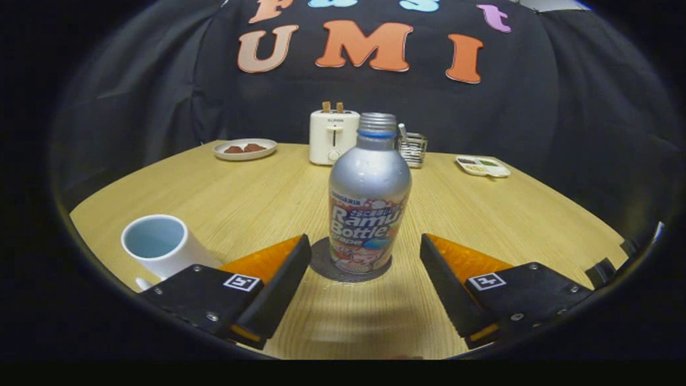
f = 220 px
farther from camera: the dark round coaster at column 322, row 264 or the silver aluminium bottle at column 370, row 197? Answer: the dark round coaster
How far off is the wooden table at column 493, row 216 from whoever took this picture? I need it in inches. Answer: 12.3 in
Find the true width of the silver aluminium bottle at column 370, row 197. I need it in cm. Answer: 5.7 cm
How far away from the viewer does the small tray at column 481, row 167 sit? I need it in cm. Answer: 53.0 cm
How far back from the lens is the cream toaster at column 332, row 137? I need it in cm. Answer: 49.4 cm
